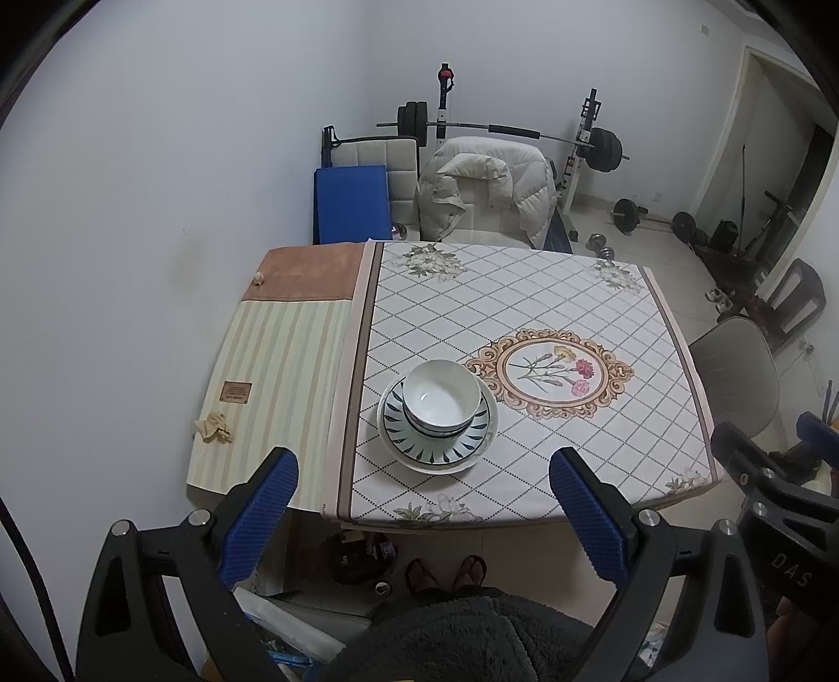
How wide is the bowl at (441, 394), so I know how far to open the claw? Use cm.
Around 11.4cm, I'd say.
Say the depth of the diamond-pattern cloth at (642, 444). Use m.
0.533m or so.
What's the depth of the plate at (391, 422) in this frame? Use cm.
It's roughly 53.5cm from the lens.
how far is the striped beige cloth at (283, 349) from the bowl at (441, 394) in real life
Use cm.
~38.3cm
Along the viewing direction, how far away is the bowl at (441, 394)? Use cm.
The depth is 48.8cm.
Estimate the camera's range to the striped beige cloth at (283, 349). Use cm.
The striped beige cloth at (283, 349) sits about 66.1cm away.
